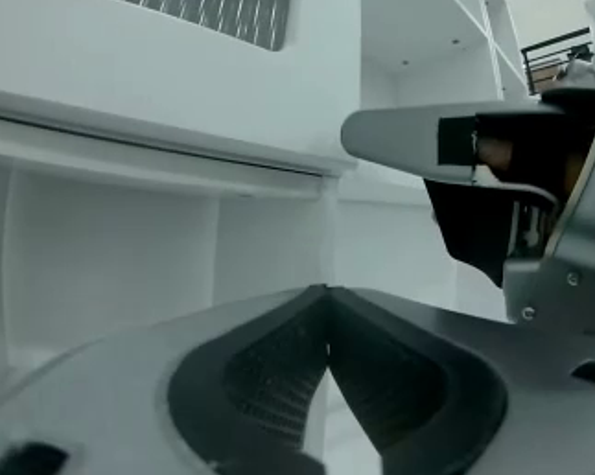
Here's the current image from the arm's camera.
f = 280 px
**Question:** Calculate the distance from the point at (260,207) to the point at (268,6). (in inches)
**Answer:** 6.7

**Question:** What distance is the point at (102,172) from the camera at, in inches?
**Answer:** 4.5

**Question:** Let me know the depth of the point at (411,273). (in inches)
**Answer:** 25.6

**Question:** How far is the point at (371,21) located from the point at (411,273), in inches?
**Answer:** 22.1

